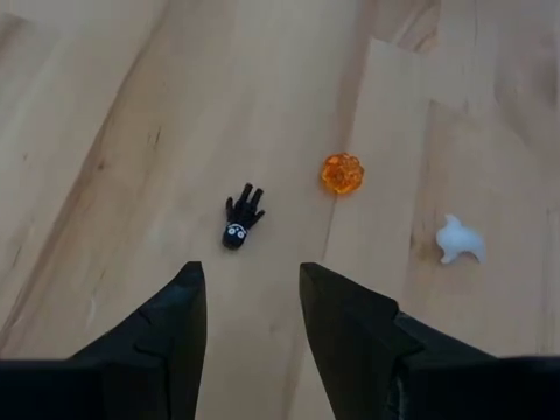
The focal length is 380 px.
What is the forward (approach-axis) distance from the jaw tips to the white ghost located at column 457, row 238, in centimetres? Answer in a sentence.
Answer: In the pointing direction, the distance still to close between the jaws and the white ghost located at column 457, row 238 is 9.7 centimetres.
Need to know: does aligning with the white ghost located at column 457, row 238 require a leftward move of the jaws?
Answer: no
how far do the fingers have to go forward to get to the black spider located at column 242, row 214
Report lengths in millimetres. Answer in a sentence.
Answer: The remaining forward travel before the fingers are even with the black spider located at column 242, row 214 is 91 millimetres.
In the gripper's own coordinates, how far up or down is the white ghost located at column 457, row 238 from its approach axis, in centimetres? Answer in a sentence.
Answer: The TCP, moving up or down in the tool frame to center on the white ghost located at column 457, row 238, needs to go 2.9 centimetres down.
